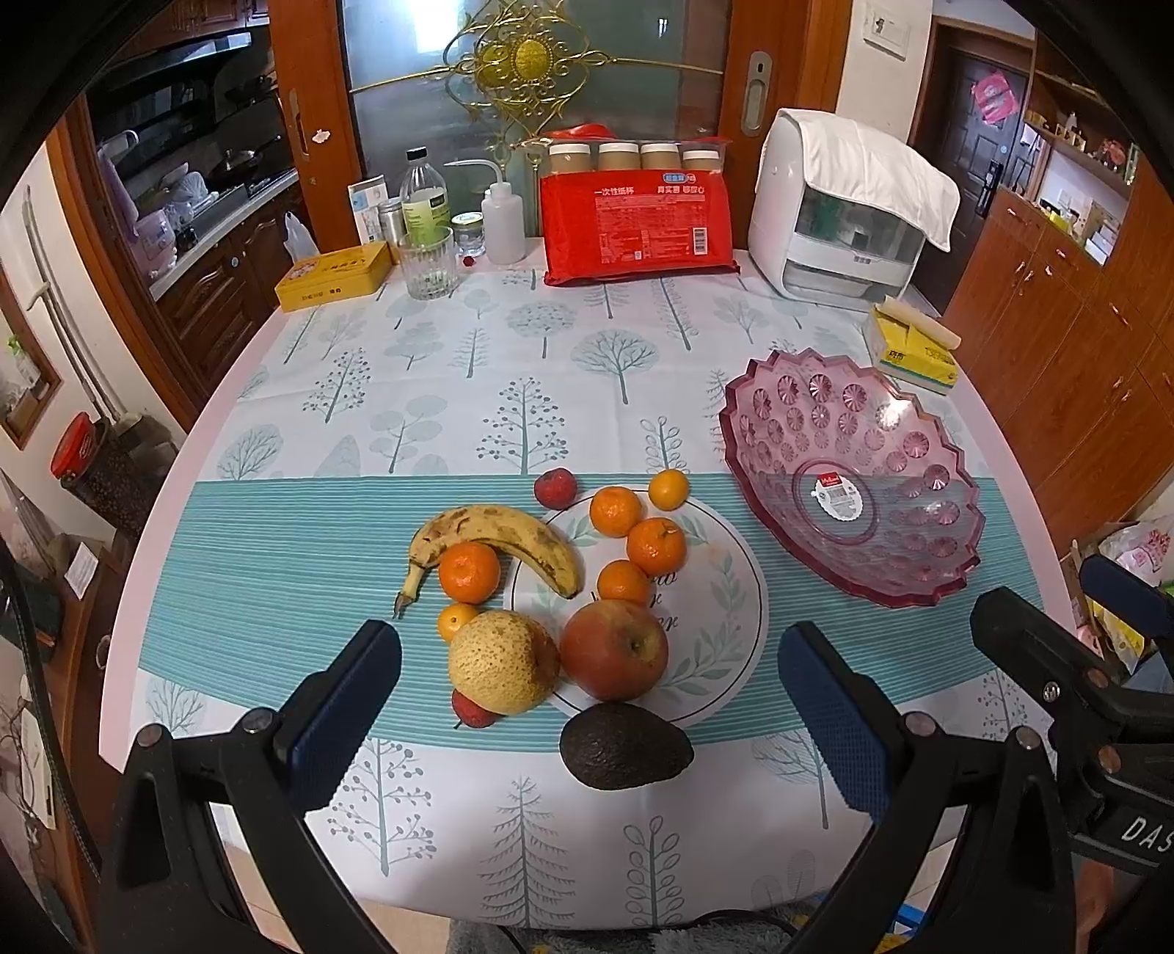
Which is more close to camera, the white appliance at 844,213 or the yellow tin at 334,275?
The white appliance
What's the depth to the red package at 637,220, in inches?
20.3 in
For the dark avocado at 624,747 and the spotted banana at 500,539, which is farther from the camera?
The spotted banana
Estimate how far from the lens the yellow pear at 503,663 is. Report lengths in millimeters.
236 mm
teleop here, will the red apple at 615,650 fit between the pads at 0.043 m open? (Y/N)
N
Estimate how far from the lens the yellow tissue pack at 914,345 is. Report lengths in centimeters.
46.1 cm
